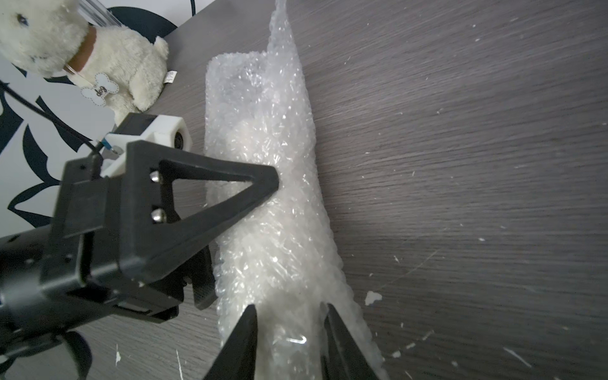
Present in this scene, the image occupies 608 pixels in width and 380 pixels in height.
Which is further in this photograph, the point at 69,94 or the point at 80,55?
the point at 69,94

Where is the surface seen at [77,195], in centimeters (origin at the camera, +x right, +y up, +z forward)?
(-10.8, -0.3, 9.7)

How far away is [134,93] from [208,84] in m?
0.357

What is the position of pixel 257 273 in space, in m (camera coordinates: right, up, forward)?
(-0.023, -0.039, 0.106)

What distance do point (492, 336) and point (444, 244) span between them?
0.043m

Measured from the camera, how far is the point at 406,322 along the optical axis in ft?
0.401

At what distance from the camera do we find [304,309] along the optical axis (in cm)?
9.5

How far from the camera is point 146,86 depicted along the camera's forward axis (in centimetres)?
40.3

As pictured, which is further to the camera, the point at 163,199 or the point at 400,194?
the point at 400,194

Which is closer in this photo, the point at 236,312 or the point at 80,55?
the point at 236,312

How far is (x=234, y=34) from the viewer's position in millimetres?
360

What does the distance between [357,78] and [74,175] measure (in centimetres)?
21.0

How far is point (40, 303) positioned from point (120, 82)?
0.442 m

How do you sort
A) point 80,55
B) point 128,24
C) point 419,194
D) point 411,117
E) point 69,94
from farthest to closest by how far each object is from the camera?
point 128,24, point 69,94, point 80,55, point 411,117, point 419,194

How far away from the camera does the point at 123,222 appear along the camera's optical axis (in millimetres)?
90

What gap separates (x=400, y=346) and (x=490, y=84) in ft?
0.528

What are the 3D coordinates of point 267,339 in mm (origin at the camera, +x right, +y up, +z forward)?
(-15, -59, 89)

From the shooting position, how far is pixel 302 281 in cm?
10.2

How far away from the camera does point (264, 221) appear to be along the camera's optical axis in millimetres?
119

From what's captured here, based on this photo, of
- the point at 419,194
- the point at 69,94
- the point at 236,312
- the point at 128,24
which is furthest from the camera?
the point at 128,24

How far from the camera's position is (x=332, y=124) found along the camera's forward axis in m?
0.193

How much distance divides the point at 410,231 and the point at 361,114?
97 mm

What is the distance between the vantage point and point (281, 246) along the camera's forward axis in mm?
111
